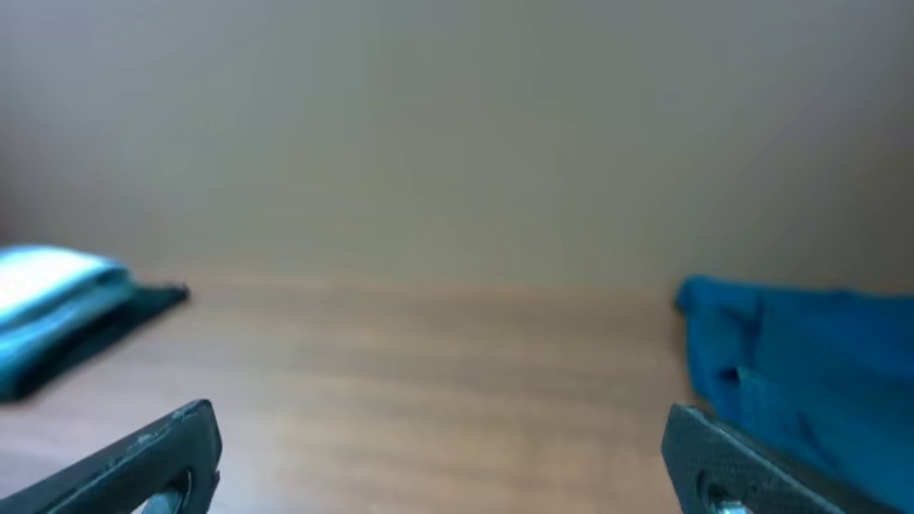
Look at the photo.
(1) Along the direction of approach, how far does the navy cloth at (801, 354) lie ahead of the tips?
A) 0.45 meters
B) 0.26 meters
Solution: B
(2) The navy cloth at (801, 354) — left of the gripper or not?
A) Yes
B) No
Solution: B
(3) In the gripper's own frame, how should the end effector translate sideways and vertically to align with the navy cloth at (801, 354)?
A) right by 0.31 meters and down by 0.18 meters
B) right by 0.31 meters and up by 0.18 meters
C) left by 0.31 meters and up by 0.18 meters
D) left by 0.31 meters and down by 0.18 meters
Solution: A
